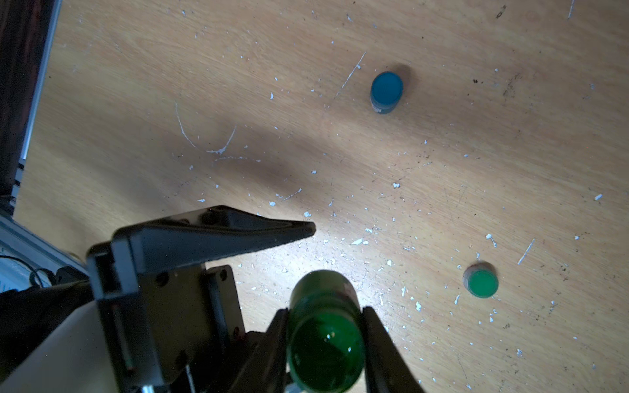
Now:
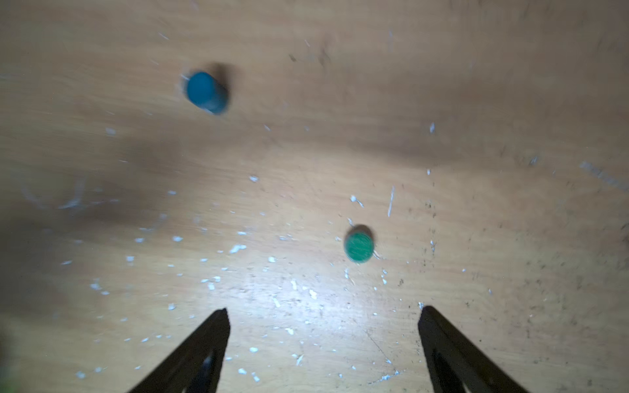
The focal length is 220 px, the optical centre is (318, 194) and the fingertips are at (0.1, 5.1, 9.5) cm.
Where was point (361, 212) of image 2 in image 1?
[492, 251]
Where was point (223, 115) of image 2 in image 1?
[385, 116]
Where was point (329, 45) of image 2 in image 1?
[518, 78]
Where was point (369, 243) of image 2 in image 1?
[489, 281]
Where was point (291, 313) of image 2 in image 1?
[392, 315]
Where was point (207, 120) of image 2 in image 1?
[367, 115]
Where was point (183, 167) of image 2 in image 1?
[331, 152]
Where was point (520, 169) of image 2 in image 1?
out of view
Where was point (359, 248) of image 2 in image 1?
[477, 283]
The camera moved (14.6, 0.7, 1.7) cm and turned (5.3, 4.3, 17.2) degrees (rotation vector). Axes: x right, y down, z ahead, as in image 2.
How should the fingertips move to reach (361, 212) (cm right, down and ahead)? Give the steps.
In image 1: (492, 251)
Lens distortion: small
With the camera's turn undone = (492, 251) rotated by (-5.3, -4.3, -17.2) degrees = (481, 219)
Parallax in x = 481 − 361 = 120 px
Pixels from centre = 481 − 318 = 163 px
Depth = (focal length × move right − pixels from centre × move ahead) / parallax = (220 × 14.6 − 163 × 1.7) / 120 = (3212 − 277.1) / 120 = 2934.9 / 120 = 24.5 cm
Right of the camera ≈ 4.8 cm
Down from the camera ≈ 1.8 cm
Offset = (right, down, depth) − fingertips = (4.8, 1.8, 24.5) − (0.1, 5.1, 9.5) = (4.7, -3.3, 15.0) cm
Between the fingers? no
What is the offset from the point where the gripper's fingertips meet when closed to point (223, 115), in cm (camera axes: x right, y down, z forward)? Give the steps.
In image 1: (385, 116)
Lens distortion: small
With the camera's turn undone = (385, 116) rotated by (-5.3, -4.3, -17.2) degrees = (344, 126)
Parallax in x = 344 − 223 = 121 px
Pixels from centre = 344 − 318 = 26 px
Depth = (focal length × move right − pixels from centre × move ahead) / parallax = (220 × 14.6 − 26 × 1.7) / 121 = (3212 − 44.2) / 121 = 3167.8 / 121 = 26.2 cm
Right of the camera ≈ -11.3 cm
Down from the camera ≈ -8.8 cm
Offset = (right, down, depth) − fingertips = (-11.3, -8.8, 26.2) − (0.1, 5.1, 9.5) = (-11.4, -13.9, 16.7) cm
Between the fingers? no
